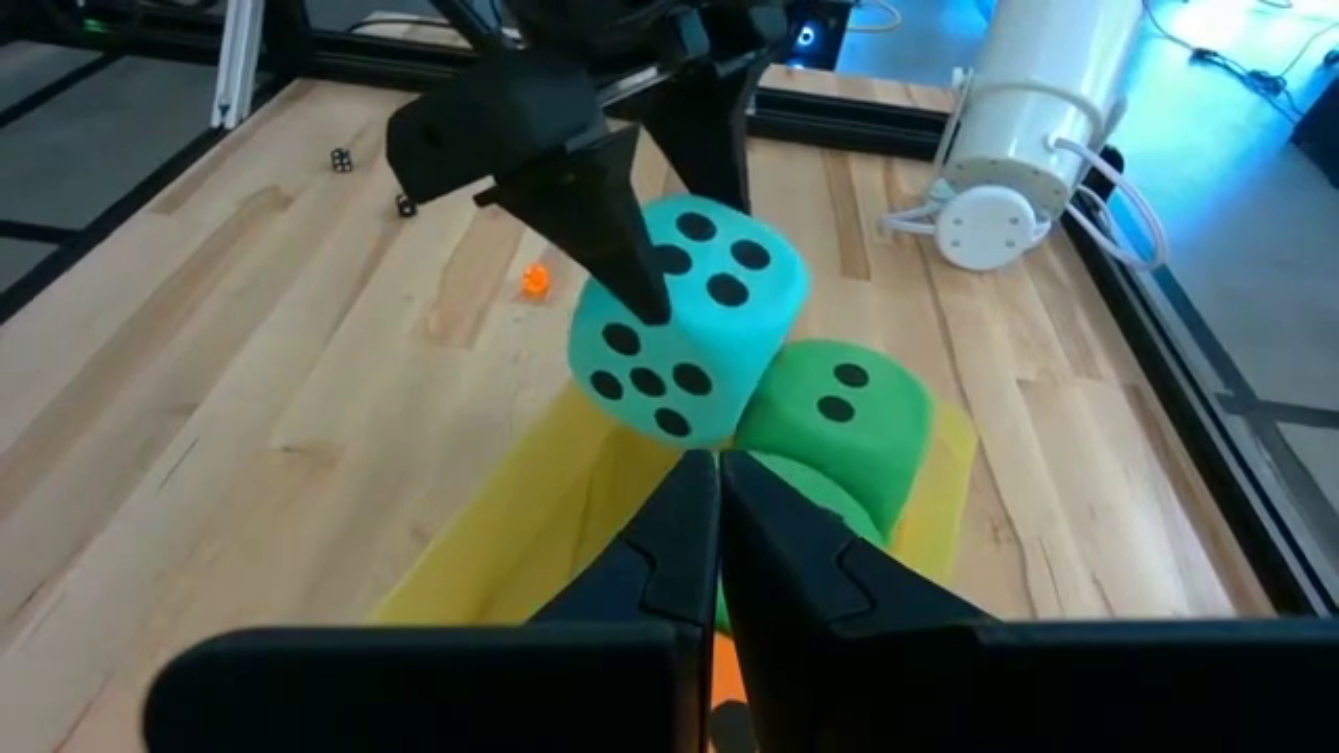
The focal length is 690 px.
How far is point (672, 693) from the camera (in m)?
0.04
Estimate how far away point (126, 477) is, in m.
0.34
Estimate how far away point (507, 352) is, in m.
0.43
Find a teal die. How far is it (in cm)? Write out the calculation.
Location: (672, 375)
Edges: (626, 424), (738, 211)
Apparent span = √((738 - 626)² + (424 - 211)²) = 241 px
Physical span ≈ 10.3 cm
Distance from the camera = focal length × physical span / apparent span = 690 × 10.3 / 241 = 29.5 cm
